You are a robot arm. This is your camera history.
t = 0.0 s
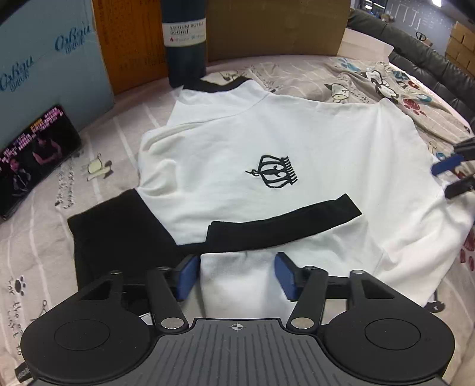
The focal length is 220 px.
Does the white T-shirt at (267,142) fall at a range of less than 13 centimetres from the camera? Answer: no
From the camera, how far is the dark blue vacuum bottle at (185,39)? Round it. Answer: It's 25 centimetres away.
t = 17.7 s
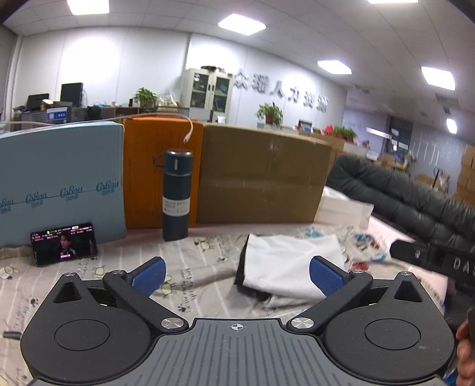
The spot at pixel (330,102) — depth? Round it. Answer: It's 500 centimetres away.
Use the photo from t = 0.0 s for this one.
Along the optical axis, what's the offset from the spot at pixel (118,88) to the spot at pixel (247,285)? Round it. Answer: About -17 centimetres.
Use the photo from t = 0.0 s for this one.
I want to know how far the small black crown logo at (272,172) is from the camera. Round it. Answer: Maybe 20 centimetres.
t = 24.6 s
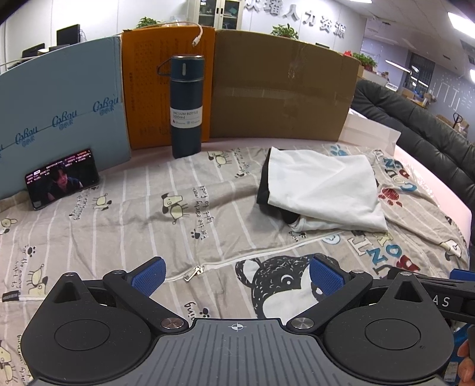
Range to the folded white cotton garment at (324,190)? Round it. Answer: 36 centimetres from the camera.
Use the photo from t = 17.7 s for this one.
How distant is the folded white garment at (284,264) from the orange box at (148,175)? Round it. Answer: They're about 38 centimetres apart.
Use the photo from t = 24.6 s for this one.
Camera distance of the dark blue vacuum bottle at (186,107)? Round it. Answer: It's about 38 centimetres away.
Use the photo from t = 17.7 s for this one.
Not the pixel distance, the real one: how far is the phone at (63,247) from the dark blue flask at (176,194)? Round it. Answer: Just about 29 centimetres.
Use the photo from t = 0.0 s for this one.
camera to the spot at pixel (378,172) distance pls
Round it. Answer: Estimated at 21 centimetres.
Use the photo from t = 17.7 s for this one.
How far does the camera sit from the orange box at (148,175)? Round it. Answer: 51 centimetres or so.
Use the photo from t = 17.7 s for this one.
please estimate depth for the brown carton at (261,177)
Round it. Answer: About 62 centimetres from the camera.
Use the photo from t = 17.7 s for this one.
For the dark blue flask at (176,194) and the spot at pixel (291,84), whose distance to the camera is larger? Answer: That's the spot at pixel (291,84).
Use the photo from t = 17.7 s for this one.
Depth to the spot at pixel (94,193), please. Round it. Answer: It's 41 centimetres away.
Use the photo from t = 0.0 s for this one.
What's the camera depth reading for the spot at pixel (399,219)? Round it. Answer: I'd estimate 18 centimetres.
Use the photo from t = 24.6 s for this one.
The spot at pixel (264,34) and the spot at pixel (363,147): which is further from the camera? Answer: It would be the spot at pixel (363,147).
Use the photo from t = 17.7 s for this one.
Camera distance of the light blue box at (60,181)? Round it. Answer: Somewhere near 34 centimetres.
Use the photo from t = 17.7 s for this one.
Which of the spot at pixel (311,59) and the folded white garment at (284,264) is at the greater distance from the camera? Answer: The spot at pixel (311,59) lies farther out.
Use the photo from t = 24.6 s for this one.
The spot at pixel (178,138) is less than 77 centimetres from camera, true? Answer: yes
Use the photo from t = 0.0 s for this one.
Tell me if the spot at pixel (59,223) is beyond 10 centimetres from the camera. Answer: yes
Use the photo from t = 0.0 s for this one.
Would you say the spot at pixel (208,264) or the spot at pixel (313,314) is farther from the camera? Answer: That would be the spot at pixel (208,264).
